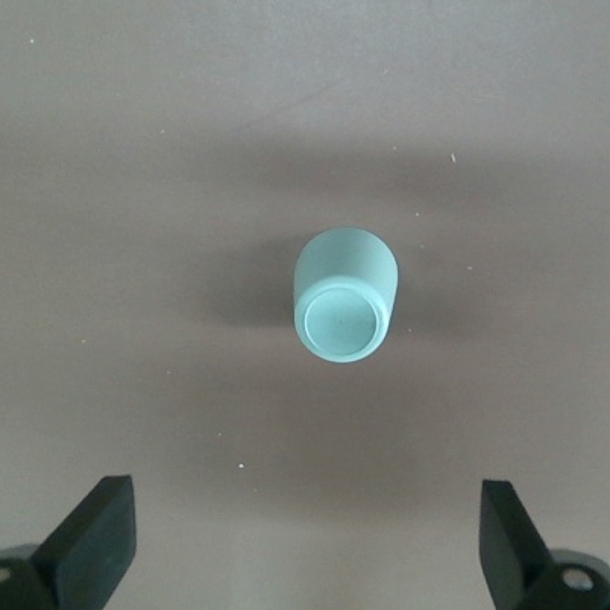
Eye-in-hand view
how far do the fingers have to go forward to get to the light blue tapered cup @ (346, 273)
19.3 cm

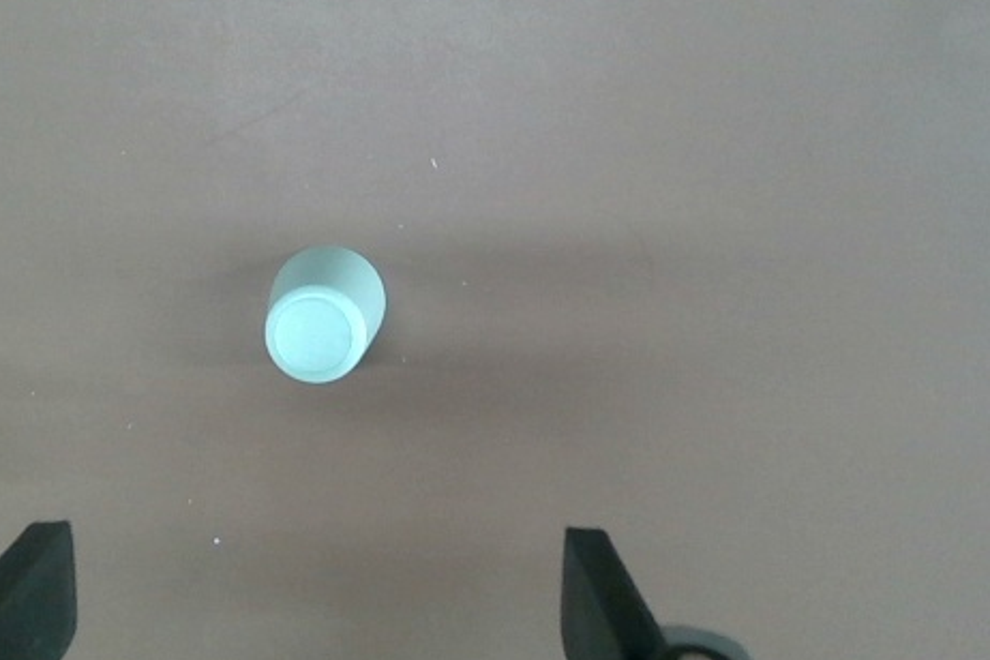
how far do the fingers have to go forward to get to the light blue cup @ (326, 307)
29.4 cm

